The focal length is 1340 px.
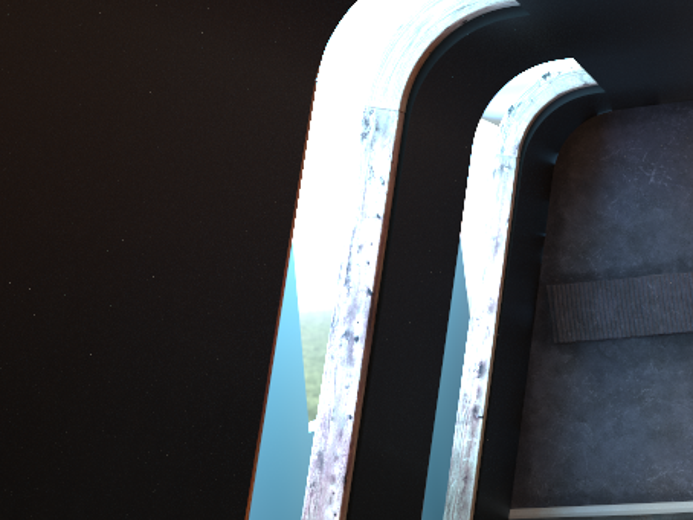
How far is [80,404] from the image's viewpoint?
12.3ft

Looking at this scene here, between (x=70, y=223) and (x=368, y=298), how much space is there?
311 centimetres

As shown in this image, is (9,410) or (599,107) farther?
(599,107)

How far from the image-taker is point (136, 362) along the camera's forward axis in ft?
13.2

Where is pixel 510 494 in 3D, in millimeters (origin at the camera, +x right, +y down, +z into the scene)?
(1272, 1772, 11212)

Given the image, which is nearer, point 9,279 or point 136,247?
point 9,279

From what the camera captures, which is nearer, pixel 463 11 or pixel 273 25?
pixel 273 25

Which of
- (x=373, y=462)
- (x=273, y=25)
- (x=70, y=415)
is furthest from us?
(x=373, y=462)

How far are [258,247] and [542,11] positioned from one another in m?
2.21

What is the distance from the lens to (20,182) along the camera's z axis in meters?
3.21

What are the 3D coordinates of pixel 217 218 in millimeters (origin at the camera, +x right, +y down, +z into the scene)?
(-418, -132, 4419)

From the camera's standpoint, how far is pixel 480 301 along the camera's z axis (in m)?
9.68

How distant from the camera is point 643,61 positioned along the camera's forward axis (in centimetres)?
823

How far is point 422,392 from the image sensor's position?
7.66 metres

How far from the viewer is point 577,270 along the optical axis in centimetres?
1112

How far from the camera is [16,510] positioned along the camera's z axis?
11.5 feet

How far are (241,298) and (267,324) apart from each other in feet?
1.06

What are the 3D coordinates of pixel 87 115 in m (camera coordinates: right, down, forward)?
(-0.67, -0.37, 3.45)

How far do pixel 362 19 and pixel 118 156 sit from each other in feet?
17.2

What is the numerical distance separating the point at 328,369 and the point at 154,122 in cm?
287

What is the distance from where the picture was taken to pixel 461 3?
6.33m

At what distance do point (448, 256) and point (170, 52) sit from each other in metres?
4.12

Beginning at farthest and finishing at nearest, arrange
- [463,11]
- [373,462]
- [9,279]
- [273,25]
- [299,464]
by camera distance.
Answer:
1. [299,464]
2. [373,462]
3. [463,11]
4. [273,25]
5. [9,279]
